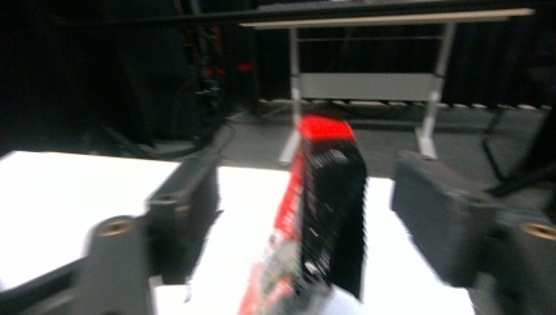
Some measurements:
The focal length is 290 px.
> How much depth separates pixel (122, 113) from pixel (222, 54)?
0.68 meters
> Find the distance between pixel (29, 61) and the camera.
1.24 meters
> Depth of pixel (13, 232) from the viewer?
0.40 meters
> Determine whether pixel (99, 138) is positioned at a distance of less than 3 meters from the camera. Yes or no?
yes
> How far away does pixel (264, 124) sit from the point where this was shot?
2.08 meters
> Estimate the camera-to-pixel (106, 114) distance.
1.53 meters
